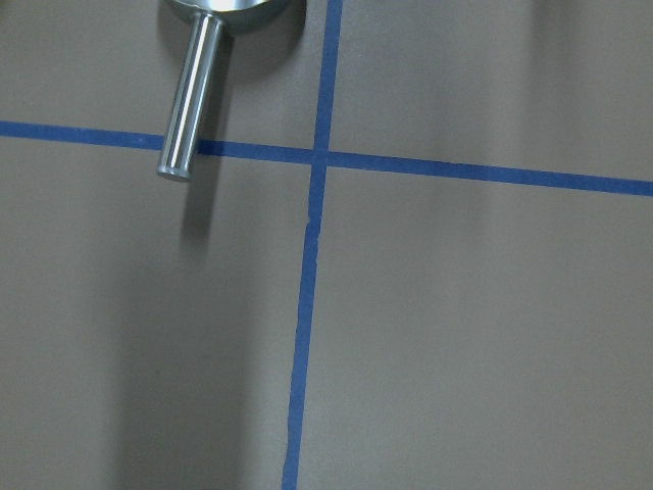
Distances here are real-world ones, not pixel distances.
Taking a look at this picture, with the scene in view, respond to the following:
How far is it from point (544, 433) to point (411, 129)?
8.74 inches

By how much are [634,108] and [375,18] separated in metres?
0.185

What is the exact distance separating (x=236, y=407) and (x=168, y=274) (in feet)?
0.324

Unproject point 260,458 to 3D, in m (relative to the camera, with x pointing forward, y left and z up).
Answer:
(0.311, 0.044, -0.142)

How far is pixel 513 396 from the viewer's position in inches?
12.41

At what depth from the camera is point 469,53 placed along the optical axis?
0.315 metres

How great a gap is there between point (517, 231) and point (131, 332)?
0.265m

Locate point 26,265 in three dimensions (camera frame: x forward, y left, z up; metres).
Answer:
(0.308, 0.198, -0.015)

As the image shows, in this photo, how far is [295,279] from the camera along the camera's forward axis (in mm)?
312

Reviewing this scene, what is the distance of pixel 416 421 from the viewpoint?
0.314 m

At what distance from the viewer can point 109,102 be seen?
12.19 inches

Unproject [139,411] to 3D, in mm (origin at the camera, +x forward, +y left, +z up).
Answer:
(310, 124, -111)

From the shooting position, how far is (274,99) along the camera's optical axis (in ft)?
1.024

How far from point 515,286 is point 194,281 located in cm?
21.4

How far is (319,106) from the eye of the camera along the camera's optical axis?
313mm

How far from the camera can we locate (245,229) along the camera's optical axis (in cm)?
31.2

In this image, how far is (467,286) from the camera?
1.033ft

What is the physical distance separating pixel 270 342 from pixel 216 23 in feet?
0.645
